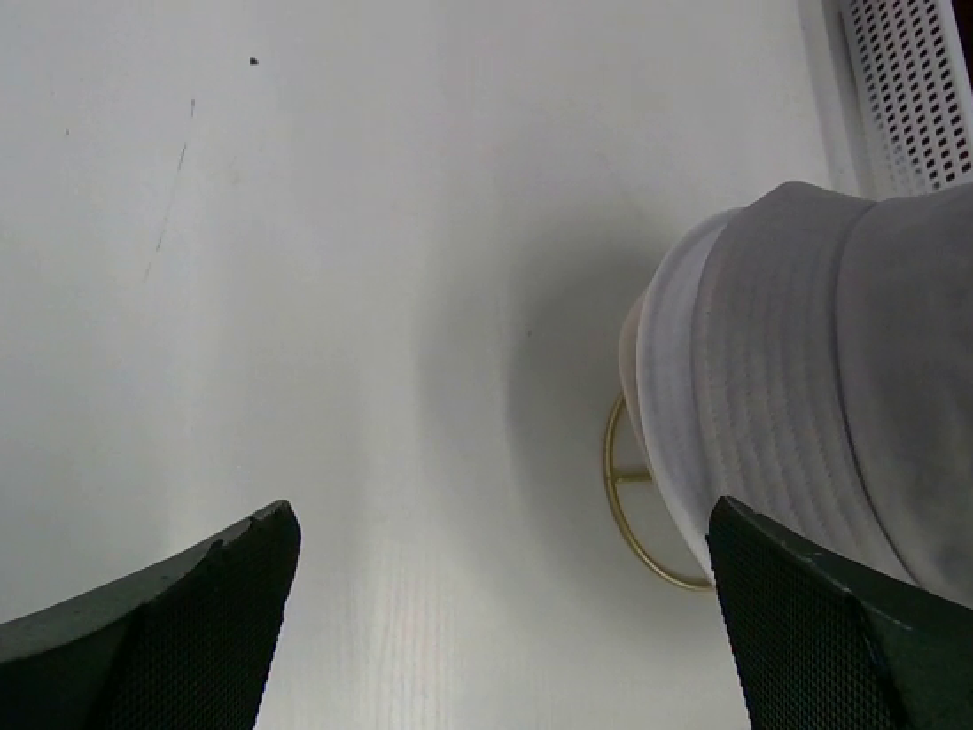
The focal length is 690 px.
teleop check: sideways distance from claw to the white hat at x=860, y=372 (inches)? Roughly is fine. Right by 5 in.
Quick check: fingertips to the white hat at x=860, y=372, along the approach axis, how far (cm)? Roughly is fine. Around 9 cm.
